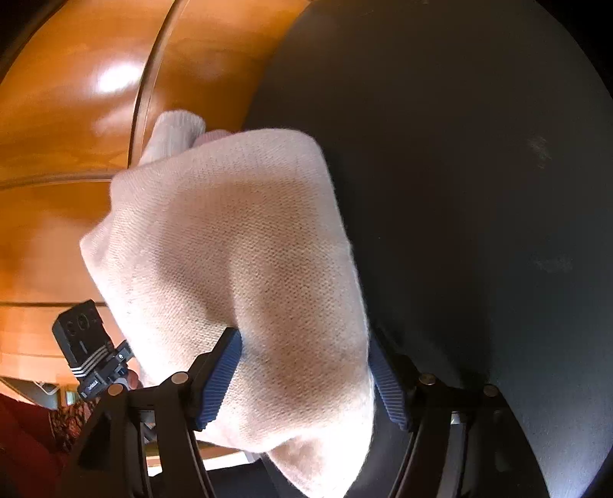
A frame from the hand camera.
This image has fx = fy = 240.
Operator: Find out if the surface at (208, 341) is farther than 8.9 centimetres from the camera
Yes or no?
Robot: yes
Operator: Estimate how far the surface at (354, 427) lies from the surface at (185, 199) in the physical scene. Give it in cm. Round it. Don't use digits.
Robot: seventeen centimetres
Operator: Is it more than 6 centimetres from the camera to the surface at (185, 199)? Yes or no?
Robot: yes
